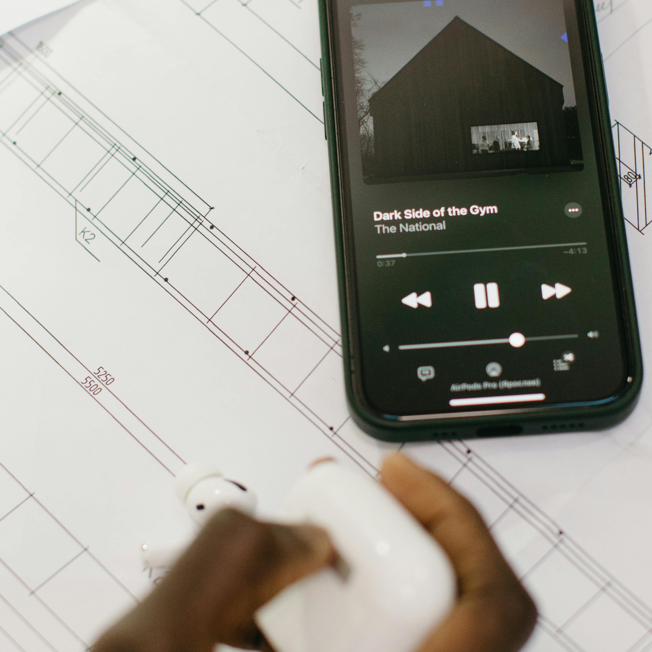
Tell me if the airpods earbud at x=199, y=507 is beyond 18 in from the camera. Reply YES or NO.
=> NO.
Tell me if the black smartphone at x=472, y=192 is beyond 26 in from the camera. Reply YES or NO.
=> NO.
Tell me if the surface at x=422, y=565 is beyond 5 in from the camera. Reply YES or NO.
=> YES.
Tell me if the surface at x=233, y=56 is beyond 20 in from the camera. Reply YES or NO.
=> NO.
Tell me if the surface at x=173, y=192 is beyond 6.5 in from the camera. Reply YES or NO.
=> YES.
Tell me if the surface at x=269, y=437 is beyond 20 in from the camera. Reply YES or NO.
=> NO.
